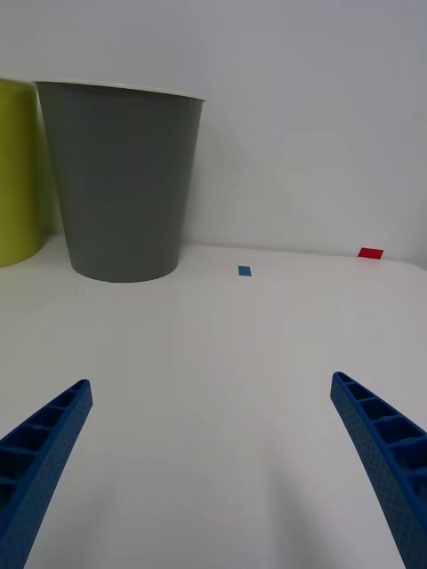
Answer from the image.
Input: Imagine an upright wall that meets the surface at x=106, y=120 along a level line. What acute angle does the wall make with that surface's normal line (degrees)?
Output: 78
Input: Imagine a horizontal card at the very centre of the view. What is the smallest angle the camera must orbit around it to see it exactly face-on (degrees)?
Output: 65
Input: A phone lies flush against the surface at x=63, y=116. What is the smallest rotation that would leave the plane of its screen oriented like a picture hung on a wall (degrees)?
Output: 8
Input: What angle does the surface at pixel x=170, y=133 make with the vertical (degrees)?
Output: 9
